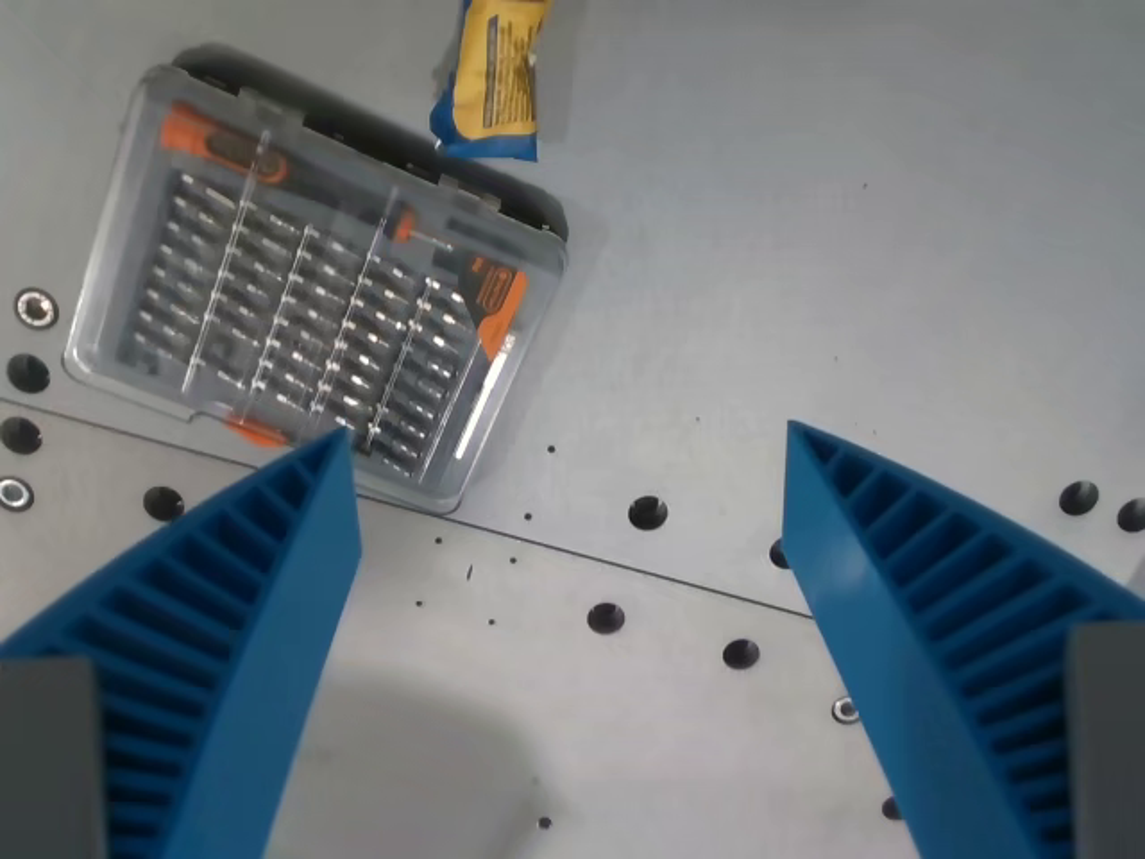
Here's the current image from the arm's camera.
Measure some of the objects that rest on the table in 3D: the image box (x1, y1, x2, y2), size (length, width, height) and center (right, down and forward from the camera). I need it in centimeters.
1. clear screwdriver bit case: [66, 66, 565, 512]; [16.9, 13.3, 2.3]; [-10.5, -5.1, 44.3] cm

